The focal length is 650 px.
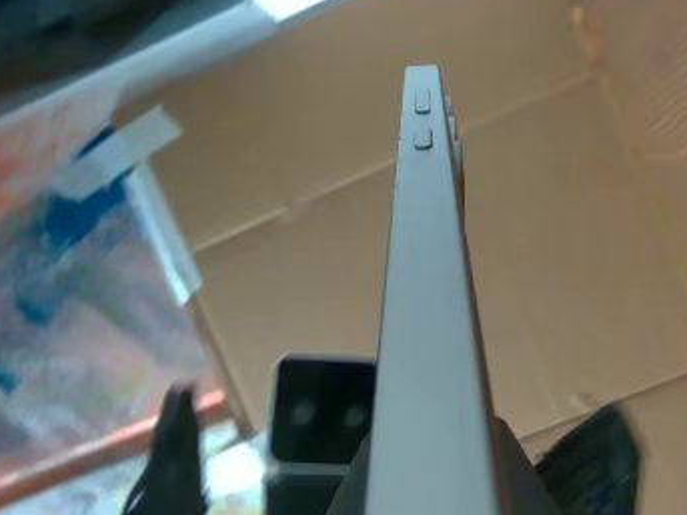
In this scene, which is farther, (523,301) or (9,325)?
(9,325)

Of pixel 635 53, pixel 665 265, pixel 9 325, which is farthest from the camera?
pixel 9 325

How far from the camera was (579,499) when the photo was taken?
144 millimetres

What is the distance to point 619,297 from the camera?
766 millimetres

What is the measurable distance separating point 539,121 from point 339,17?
0.927ft

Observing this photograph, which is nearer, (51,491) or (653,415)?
(653,415)

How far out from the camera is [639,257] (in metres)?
0.757

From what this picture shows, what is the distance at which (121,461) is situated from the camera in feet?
2.994

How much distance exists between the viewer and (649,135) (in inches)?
26.42

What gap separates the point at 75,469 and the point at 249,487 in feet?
0.798

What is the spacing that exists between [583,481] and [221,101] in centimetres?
78.3

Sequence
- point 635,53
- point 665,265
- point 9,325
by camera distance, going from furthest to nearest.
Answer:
point 9,325
point 665,265
point 635,53

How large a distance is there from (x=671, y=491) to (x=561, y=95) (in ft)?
1.672

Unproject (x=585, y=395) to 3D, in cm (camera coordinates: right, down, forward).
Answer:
(30.3, 17.2, 78.6)

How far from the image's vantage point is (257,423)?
0.877m

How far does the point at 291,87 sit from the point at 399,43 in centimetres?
14.8

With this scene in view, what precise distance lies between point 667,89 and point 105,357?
76.1 cm

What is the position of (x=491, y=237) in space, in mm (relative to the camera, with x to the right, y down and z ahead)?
(187, -25, 796)

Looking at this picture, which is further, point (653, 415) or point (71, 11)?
point (71, 11)

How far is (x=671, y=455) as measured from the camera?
76.9 cm

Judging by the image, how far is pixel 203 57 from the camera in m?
0.856

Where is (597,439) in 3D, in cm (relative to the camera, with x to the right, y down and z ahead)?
(5.6, 4.0, 13.8)

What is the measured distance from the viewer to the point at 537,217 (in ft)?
2.562
